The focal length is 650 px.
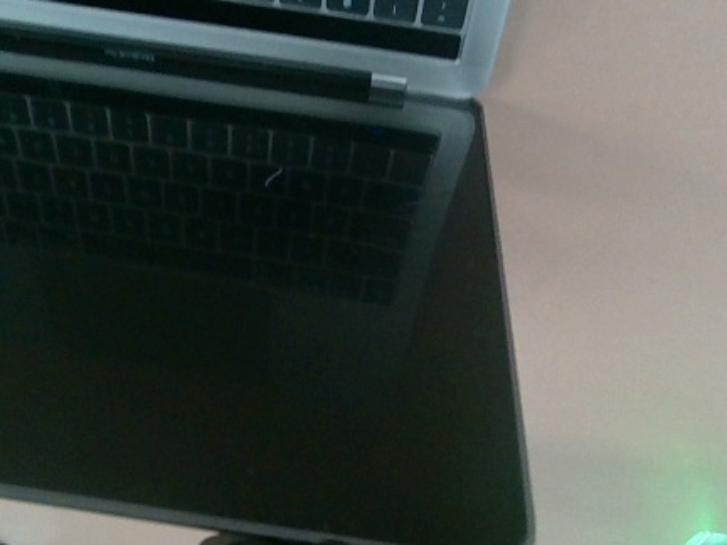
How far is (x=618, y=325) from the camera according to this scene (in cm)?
36.4

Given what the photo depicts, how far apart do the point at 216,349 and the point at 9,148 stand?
115 millimetres

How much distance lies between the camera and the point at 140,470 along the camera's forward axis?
131 millimetres

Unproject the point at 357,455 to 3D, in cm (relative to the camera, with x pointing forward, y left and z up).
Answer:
(13.9, 0.1, -3.9)

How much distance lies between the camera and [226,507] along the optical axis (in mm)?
127

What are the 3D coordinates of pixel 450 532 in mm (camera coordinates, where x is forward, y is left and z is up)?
(128, -17, -51)

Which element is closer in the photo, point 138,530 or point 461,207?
point 461,207

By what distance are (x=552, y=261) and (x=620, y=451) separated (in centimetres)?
17.9

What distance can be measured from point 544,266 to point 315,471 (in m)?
0.236

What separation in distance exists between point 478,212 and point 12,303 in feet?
0.454

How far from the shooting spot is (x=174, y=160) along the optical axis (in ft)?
0.714

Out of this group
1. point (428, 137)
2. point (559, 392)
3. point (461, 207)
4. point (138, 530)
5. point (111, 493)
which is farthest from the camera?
point (138, 530)

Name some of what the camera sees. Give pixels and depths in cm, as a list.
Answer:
- screen [147, 301]: 16.7 cm

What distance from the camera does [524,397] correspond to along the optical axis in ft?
1.355

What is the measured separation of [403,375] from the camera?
0.156m

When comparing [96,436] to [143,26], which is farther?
[143,26]

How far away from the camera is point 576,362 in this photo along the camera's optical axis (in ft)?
1.270

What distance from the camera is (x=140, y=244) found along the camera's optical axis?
0.184 m
